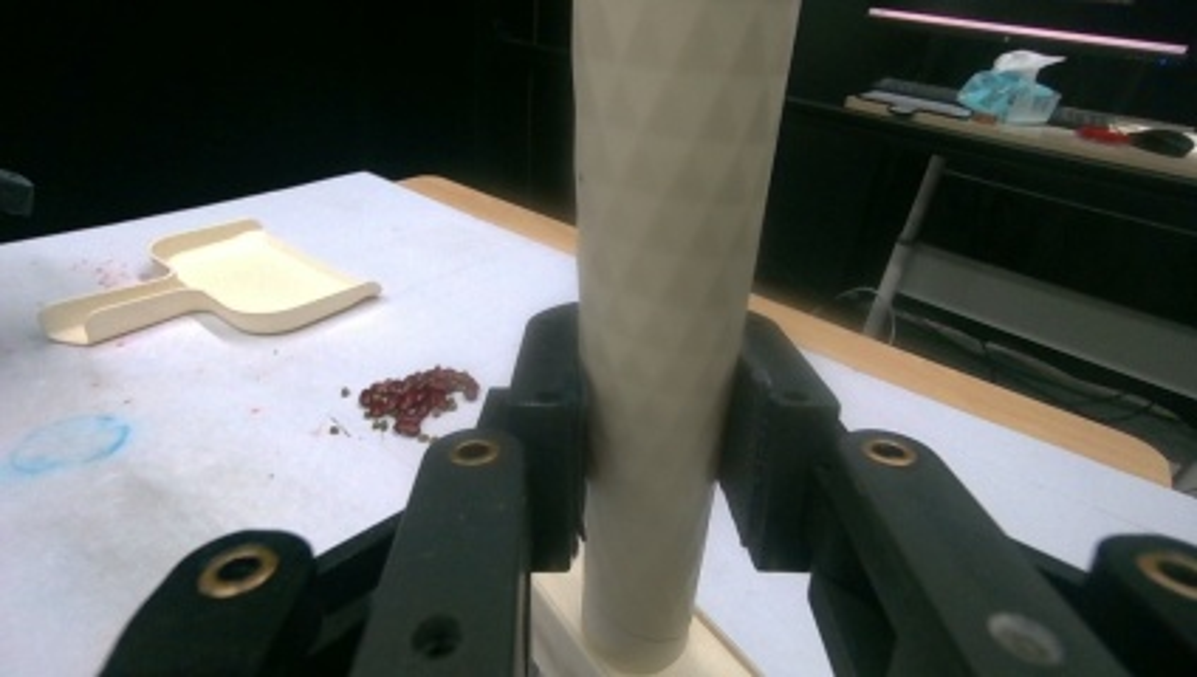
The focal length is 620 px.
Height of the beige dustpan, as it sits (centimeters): 1.7
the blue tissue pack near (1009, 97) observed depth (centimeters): 109.1
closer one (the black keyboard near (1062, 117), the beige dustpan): beige dustpan
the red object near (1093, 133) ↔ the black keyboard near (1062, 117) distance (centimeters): 12.3
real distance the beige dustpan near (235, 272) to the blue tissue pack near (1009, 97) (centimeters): 125.0
